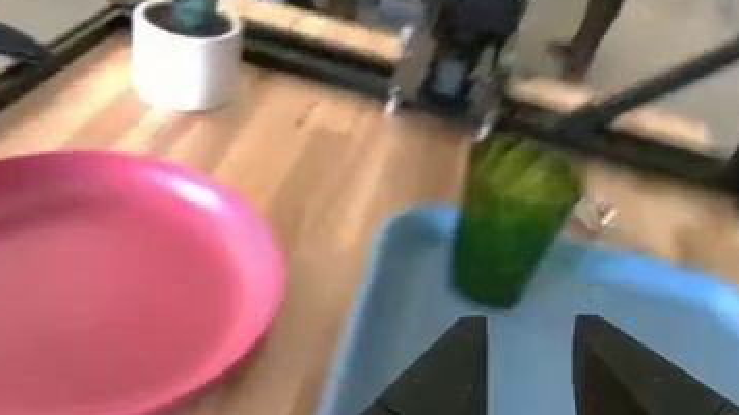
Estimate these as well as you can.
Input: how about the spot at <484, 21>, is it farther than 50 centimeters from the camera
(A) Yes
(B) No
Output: A
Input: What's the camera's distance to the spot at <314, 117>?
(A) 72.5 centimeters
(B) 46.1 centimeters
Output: A
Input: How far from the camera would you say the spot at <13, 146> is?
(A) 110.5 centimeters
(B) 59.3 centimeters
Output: B
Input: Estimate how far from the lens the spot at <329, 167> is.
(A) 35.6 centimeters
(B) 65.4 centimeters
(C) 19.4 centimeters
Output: B
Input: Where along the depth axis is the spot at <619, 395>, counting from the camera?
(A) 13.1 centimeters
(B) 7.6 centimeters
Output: B
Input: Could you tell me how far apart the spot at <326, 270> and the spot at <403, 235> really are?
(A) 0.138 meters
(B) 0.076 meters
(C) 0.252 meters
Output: B
